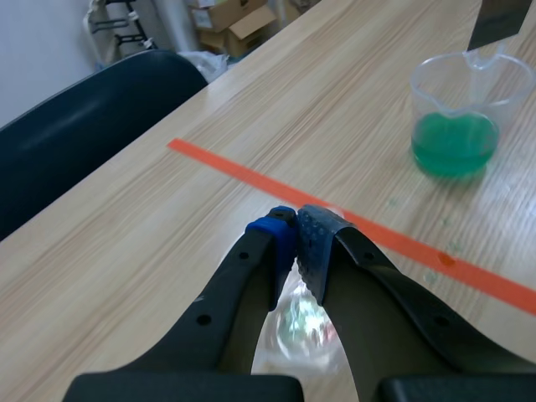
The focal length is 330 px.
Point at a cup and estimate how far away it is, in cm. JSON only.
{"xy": [467, 95], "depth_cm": 33.6}
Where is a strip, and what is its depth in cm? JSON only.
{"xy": [488, 282], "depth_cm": 24.9}
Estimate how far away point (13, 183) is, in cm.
43.0
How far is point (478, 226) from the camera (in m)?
0.28
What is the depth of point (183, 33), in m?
2.29
